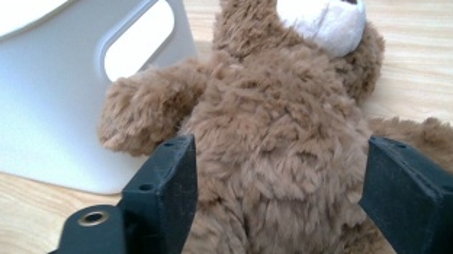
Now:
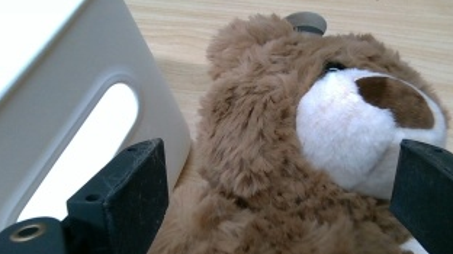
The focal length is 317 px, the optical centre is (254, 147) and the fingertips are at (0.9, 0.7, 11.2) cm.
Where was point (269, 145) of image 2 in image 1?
[259, 20]
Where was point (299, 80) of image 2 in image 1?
out of view
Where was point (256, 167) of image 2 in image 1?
[252, 33]
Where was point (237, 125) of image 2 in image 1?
[240, 14]
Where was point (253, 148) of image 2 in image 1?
[250, 24]
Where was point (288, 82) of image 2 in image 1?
out of view
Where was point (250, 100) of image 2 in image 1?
[248, 1]
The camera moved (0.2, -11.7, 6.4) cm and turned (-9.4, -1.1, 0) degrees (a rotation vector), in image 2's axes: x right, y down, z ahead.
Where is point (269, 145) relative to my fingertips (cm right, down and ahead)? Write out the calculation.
In image 1: (259, 20)
Lens distortion: small
Without the rotation = (259, 20) rotated by (9.4, 1.1, 0) degrees = (266, -45)
Parallax in y = -45 − 145 = -190 px
Pixels from centre = -45 − 147 = -192 px
Depth = (focal length × move down − pixels from centre × move ahead) ÷ parallax = (317 × (-11.7) − (-192) × 6.4) ÷ (-190) = (-3708.9 − (-1228.8)) ÷ (-190) = -2480.1 ÷ (-190) = 13.1 cm
Right of the camera = (x − centre x) × depth ÷ focal length = (269 − 254) × 13.1 ÷ 317 = 0.6 cm
Down from the camera = (y − centre y) × depth ÷ focal length = (145 − 147) × 13.1 ÷ 317 = -0.1 cm
Offset = (right, down, depth) − fingertips = (0.6, -0.1, 13.1) − (0.9, 0.7, 11.2) = (-0.3, -0.8, 1.9) cm
Between the fingers? no
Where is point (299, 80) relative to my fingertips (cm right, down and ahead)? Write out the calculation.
In image 1: out of view, so can't triangulate
Estimated depth ≈ 13.2 cm
Right of the camera = (x − centre x) × depth ÷ focal length = (299 − 254) × 13.2 ÷ 317 = 1.9 cm
Down from the camera = (y − centre y) × depth ÷ focal length = (80 − 147) × 13.2 ÷ 317 = -2.8 cm
Offset = (right, down, depth) − fingertips = (1.9, -2.8, 13.2) − (0.9, 0.7, 11.2) = (1.0, -3.5, 2.0) cm
Between the fingers? no
